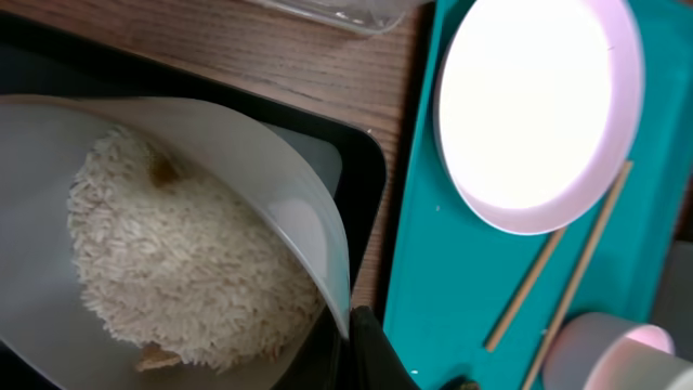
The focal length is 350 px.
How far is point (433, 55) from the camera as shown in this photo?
0.213 metres

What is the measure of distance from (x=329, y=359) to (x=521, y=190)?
0.253 metres

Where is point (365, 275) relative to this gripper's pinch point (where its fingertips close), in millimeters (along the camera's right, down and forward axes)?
(13, 22, 150)

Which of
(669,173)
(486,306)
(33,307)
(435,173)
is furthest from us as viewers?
(669,173)

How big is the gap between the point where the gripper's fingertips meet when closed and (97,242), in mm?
93

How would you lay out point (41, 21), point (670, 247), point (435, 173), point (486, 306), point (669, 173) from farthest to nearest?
point (670, 247), point (669, 173), point (486, 306), point (435, 173), point (41, 21)

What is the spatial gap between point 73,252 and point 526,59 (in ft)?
0.931

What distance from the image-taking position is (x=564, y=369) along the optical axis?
303 millimetres

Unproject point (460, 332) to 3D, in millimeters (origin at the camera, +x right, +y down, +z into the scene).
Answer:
(92, 110, 285)

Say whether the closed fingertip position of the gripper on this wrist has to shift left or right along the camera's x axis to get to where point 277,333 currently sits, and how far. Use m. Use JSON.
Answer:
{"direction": "left", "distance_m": 0.025}

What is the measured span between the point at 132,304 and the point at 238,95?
0.095 m

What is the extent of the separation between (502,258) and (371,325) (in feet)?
0.785

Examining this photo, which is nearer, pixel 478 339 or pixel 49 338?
pixel 49 338

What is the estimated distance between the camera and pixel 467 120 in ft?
0.793

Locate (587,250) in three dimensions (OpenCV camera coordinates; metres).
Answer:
(0.216, 0.049, 0.314)

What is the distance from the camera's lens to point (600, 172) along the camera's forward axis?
28.5 cm

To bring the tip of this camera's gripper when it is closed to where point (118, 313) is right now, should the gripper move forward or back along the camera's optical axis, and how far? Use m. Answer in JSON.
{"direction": "forward", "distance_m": 0.032}

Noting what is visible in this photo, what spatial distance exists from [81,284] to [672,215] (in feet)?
1.522

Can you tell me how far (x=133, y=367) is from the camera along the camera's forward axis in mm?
124

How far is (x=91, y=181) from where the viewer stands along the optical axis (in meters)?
0.118

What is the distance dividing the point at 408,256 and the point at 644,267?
275mm

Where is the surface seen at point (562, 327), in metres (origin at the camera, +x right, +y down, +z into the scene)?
(0.203, 0.125, 0.330)

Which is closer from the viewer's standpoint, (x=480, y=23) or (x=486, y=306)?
(x=480, y=23)

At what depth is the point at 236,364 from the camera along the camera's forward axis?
0.434 feet

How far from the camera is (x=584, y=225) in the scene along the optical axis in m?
0.311

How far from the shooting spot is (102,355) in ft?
0.396

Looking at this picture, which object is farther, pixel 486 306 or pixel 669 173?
pixel 669 173
